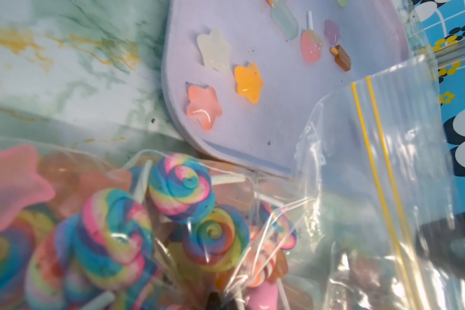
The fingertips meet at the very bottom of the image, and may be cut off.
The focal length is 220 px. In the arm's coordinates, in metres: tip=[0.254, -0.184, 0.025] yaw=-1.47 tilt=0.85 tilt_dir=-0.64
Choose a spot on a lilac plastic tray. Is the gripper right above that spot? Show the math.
Lilac plastic tray: at (252, 137)
Where the gripper would land: (196, 293)
Gap right in the image ≈ 0.037 m
Gap up in the image ≈ 0.081 m
Image right, in the arm's axes = (cos(yaw), sin(yaw)) = (cos(-1.47), sin(-1.47)) = (0.101, -0.995)
Image up, in the arm's axes = (-sin(yaw), cos(yaw)) = (0.995, 0.101)
Move = gap right * image right + gap up * image up = 0.037 * (0.101, -0.995) + 0.081 * (0.995, 0.101) = (0.084, -0.029) m
New position = tip + move = (0.254, -0.184) + (0.084, -0.029) = (0.338, -0.213) m
Length of the move = sqrt(0.084^2 + (-0.029)^2) = 0.089 m
Lined up (within 0.02 m)? 0.089 >= 0.02, so no
